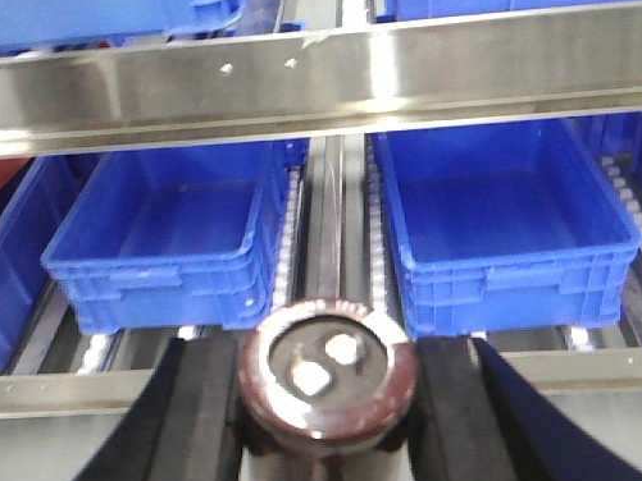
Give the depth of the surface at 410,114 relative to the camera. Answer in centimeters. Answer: Roughly 57.1 centimeters from the viewpoint.
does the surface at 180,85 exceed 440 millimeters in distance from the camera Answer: yep
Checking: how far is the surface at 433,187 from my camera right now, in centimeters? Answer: Roughly 126.5 centimeters from the viewpoint.
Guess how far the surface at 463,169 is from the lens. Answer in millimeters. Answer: Around 1266 millimeters.
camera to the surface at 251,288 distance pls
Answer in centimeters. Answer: Around 99.6 centimeters.
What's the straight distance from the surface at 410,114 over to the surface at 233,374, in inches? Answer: Straight line: 19.7 inches.
